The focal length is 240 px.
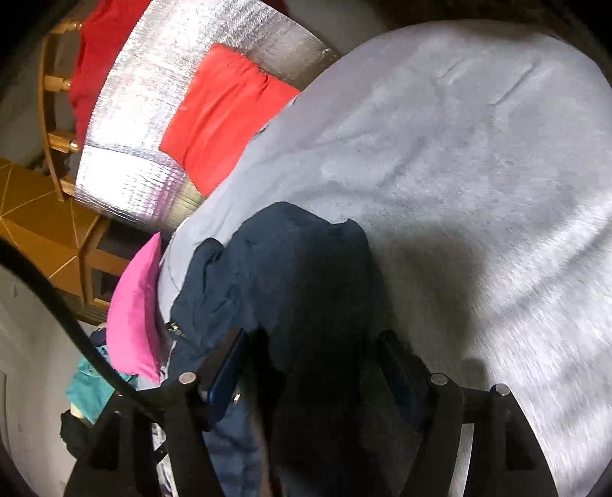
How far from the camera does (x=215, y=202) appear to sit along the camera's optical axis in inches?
17.68

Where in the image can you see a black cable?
[57, 302]

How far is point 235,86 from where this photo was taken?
41.8cm

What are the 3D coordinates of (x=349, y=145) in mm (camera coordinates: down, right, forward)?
(-113, 37, 191)

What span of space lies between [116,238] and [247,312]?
38.17 inches

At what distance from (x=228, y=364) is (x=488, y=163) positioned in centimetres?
16.7

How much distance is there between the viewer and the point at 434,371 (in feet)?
0.302

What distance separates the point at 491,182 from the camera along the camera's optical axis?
91 millimetres

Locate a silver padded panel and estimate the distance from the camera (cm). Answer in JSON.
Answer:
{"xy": [153, 115], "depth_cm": 50.1}

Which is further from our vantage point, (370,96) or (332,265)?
(370,96)

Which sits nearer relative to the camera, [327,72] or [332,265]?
[332,265]

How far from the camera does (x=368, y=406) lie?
0.104 m

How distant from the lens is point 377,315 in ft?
0.415

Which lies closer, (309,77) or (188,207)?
(309,77)

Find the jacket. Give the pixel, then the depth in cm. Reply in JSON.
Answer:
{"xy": [290, 268], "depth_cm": 13.0}

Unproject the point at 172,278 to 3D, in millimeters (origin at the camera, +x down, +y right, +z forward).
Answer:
(24, -319, 483)

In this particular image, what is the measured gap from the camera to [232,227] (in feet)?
1.125

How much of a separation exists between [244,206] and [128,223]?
0.795 m

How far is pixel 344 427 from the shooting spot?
95 millimetres

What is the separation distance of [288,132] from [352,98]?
126mm
